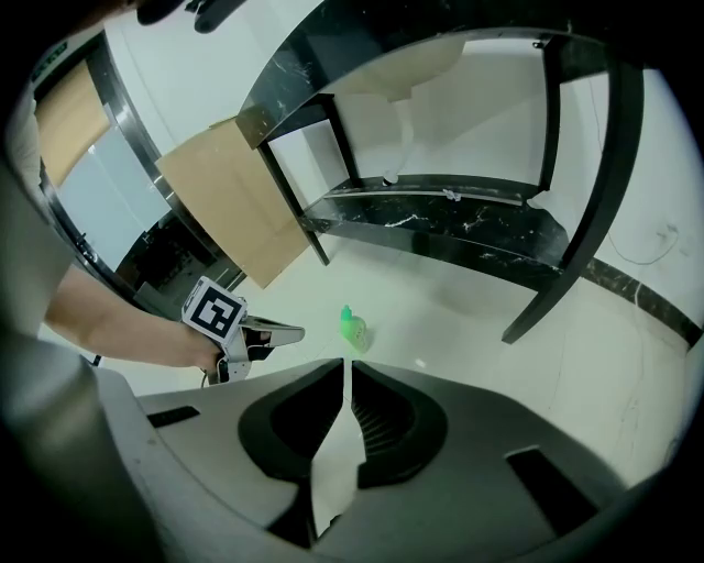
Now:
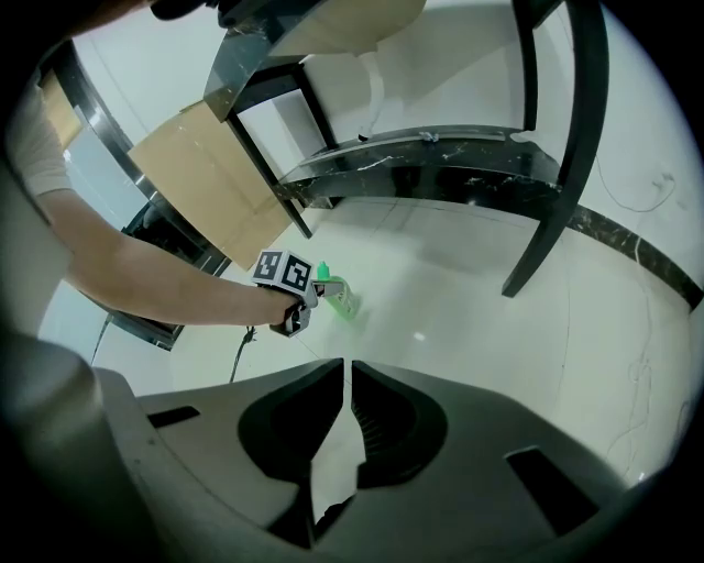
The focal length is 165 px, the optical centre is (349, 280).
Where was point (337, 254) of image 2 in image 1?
[353, 286]
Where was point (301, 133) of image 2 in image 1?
[327, 164]
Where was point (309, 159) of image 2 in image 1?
[334, 194]
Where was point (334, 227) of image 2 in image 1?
[351, 256]
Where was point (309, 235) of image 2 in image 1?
[326, 262]
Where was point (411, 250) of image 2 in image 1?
[424, 290]
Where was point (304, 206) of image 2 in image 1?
[322, 230]
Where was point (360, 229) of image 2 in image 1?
[376, 263]
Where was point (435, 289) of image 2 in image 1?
[442, 331]
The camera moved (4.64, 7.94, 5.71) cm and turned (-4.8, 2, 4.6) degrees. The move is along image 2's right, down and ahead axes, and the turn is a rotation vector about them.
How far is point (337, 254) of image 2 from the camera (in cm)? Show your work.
Same point in image 1: (353, 286)
Lens distortion: small
Without the rotation = (353, 286) rotated by (4.8, -2, -4.6) degrees = (347, 272)
Shift in y = 272 - 254 = 18 px
Pixels from centre = 272 - 280 = -8 px
Depth = (focal length · move down - pixels from centre · move ahead) / shift = (165 · 7.94 - (-8) · 5.71) / 18 = (1310.1 - (-45.68)) / 18 = 1355.78 / 18 = 75.3 cm
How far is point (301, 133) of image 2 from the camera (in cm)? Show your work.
Same point in image 1: (327, 164)
Lens distortion: too large to triangulate
Estimated depth ≈ 67.5 cm
